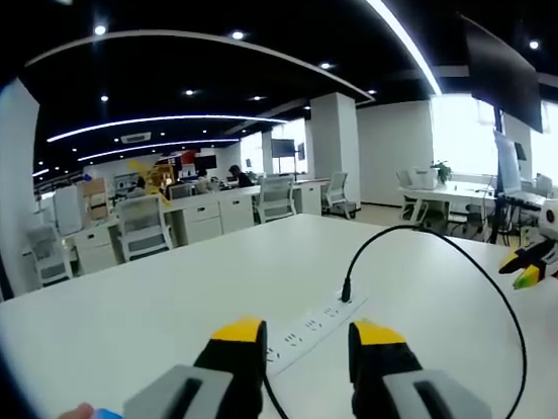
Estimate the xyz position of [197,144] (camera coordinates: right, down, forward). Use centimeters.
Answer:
(-272.2, -215.2, 646.7)

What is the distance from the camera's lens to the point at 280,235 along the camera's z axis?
78.4 centimetres

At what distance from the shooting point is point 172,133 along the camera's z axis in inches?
226.93

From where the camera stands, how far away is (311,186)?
3.14 m

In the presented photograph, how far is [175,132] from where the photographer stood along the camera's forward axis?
5.78 meters

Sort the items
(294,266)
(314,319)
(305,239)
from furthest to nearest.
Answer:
(305,239) → (294,266) → (314,319)

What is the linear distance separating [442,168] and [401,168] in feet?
7.13

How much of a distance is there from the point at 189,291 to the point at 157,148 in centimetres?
701.8

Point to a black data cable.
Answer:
(490, 274)

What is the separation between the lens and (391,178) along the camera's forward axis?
4.65 m

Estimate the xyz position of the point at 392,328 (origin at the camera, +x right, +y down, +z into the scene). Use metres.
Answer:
(0.164, 0.175, 0.245)

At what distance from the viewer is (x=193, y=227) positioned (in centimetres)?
204.5

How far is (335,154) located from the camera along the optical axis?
4.12 metres

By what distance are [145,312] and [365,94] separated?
16.682ft

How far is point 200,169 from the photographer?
17.497ft

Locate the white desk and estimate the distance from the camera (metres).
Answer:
[146,305], 0.359 metres

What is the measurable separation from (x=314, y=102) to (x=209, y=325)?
4.81m

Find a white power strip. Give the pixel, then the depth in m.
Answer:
(312, 325), 0.290 m

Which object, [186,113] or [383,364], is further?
[186,113]

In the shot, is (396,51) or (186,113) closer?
(396,51)
